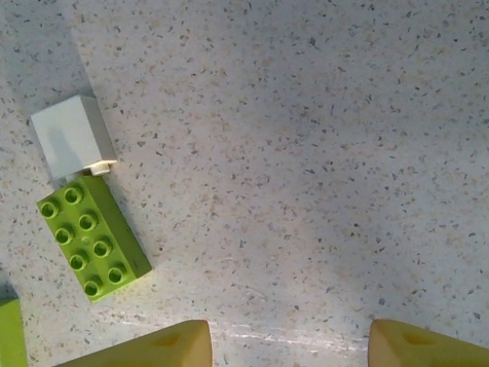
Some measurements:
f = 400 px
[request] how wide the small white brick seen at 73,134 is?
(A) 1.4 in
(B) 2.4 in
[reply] (A) 1.4 in
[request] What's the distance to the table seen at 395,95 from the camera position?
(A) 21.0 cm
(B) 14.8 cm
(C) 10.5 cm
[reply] (A) 21.0 cm
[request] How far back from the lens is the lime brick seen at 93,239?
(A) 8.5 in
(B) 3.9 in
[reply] (A) 8.5 in
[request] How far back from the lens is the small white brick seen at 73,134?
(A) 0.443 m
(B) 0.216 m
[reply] (B) 0.216 m
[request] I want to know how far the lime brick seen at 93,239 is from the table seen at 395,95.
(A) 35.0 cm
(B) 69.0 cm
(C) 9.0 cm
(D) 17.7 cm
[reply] (D) 17.7 cm
